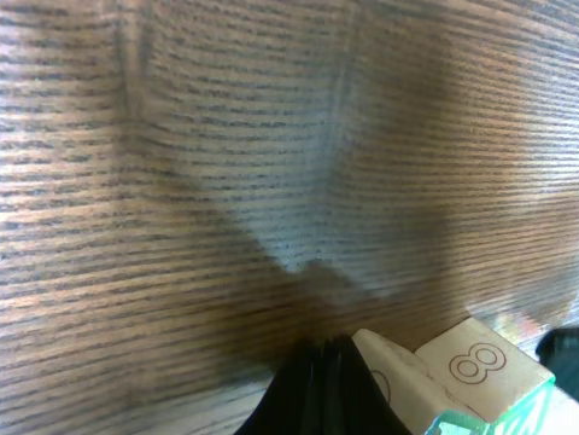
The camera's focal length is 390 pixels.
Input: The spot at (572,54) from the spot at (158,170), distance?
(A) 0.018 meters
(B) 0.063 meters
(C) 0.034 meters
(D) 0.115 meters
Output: (D) 0.115 meters
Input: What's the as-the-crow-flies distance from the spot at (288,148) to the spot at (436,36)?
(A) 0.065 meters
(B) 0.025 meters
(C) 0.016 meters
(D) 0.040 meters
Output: (D) 0.040 meters
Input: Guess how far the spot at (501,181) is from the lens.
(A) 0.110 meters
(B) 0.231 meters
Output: (A) 0.110 meters
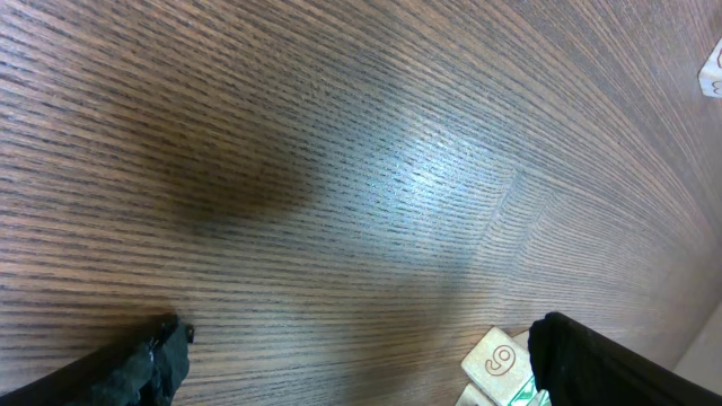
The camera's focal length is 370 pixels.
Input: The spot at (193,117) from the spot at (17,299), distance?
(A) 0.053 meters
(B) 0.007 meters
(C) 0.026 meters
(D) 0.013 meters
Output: (A) 0.053 meters
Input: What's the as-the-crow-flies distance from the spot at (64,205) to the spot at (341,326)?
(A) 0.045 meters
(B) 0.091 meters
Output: (B) 0.091 meters
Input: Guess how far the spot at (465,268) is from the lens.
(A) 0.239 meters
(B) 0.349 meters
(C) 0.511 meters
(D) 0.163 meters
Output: (D) 0.163 meters
